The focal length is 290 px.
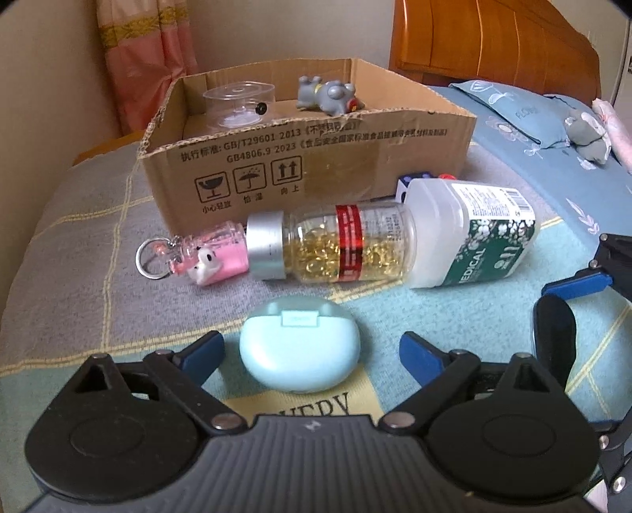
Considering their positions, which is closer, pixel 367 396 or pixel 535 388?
pixel 535 388

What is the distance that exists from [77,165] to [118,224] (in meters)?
0.20

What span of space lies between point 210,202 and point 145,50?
0.62 m

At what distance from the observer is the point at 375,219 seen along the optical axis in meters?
0.15

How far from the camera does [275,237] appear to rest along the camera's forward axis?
0.494 feet

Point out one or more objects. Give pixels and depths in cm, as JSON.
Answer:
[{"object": "mint case", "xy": [298, 349], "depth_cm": 13.1}, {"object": "cardboard box", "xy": [316, 173], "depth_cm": 18.8}]

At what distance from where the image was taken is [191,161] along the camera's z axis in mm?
150

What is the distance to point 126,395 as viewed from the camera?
0.198ft

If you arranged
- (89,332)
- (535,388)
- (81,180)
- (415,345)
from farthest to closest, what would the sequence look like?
(81,180) > (89,332) > (415,345) > (535,388)

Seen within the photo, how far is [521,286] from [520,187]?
0.511ft

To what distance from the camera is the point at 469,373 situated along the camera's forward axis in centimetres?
7.8

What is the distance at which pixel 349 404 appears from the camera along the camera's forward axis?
5.21 inches

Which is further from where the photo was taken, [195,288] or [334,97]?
[334,97]

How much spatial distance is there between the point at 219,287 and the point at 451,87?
3.618 feet

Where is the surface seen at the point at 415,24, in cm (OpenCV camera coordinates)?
(33.8, -79.3, 68.5)

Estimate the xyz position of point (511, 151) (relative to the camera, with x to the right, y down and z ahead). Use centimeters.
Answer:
(49.3, -28.1, 56.9)

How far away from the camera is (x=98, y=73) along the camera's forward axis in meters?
0.45

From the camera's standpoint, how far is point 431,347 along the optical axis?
0.12 metres
